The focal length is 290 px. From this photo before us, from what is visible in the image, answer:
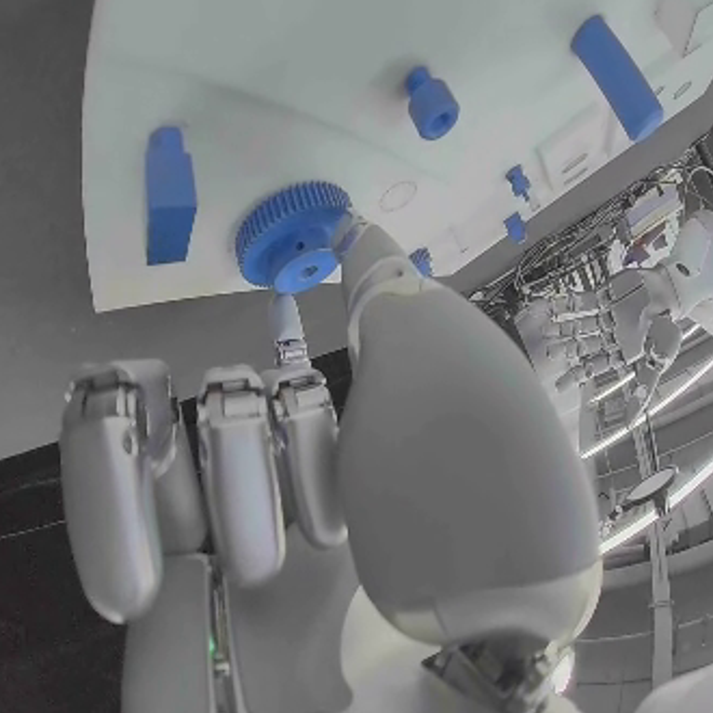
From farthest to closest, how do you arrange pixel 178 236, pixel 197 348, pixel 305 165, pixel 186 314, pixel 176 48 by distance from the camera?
1. pixel 197 348
2. pixel 186 314
3. pixel 305 165
4. pixel 178 236
5. pixel 176 48

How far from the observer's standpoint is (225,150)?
3.09 inches

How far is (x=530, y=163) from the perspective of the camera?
16.8 centimetres

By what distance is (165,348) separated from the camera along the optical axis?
197 mm

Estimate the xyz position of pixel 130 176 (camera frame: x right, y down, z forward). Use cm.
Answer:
(-6.8, -4.2, 6.6)

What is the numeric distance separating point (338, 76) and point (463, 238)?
0.228 meters

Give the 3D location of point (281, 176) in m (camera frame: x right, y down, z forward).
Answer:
(-0.029, -0.055, 0.102)

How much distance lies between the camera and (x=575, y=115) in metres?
0.127

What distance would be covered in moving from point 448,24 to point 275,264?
0.321 feet

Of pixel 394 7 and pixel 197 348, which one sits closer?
pixel 394 7

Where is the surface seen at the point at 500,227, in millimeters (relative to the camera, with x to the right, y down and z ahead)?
(158, -113, 285)

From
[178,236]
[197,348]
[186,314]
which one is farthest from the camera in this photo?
[197,348]

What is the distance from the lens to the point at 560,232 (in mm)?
505

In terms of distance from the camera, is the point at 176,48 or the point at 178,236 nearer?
the point at 176,48

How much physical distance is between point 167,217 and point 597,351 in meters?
0.426

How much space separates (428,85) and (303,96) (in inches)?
1.31

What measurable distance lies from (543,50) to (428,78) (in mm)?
50

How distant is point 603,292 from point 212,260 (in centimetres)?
40.5

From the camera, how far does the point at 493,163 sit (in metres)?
0.152

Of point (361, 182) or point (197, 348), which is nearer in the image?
point (361, 182)

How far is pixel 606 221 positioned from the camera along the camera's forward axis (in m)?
0.491

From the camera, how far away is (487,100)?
0.090 meters

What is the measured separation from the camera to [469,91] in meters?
0.082
